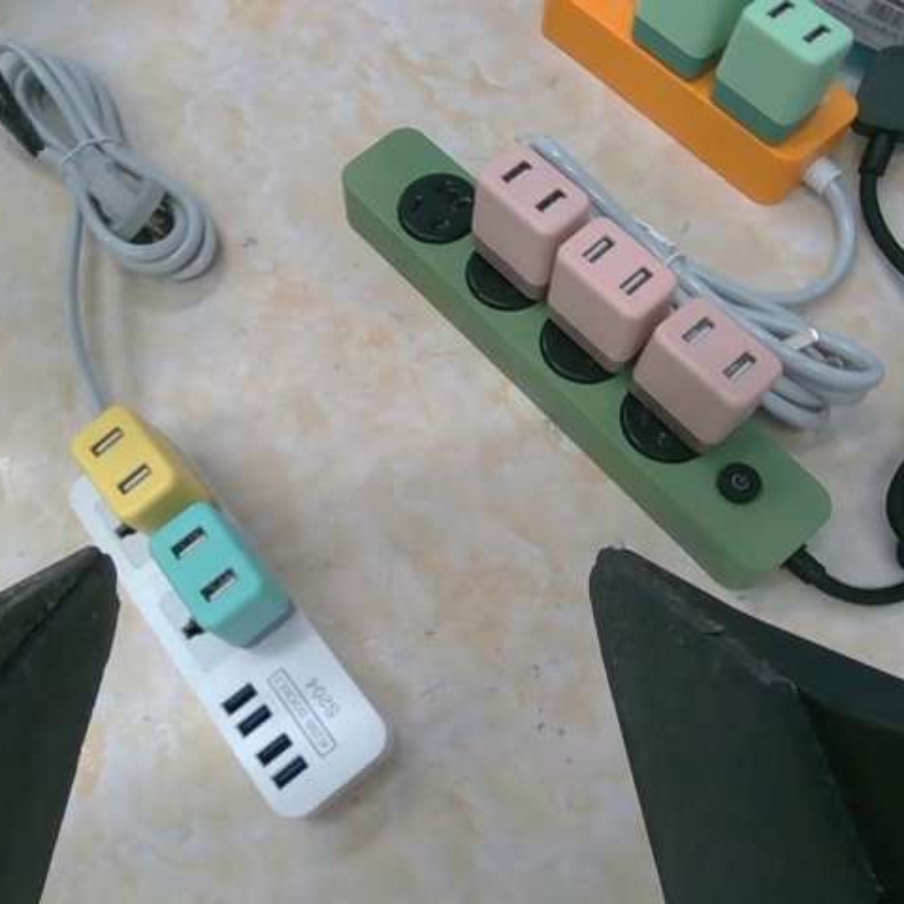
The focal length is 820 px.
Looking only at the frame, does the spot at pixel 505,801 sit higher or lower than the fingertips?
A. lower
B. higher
A
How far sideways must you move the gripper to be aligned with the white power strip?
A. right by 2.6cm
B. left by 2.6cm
B
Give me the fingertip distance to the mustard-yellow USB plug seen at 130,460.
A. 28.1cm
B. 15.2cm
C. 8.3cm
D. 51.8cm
B
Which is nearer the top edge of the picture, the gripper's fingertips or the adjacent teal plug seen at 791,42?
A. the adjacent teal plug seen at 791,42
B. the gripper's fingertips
A
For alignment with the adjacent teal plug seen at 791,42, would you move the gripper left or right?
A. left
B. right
B
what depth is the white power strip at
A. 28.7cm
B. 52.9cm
A
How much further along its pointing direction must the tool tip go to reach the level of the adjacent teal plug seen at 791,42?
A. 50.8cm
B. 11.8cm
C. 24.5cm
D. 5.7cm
C
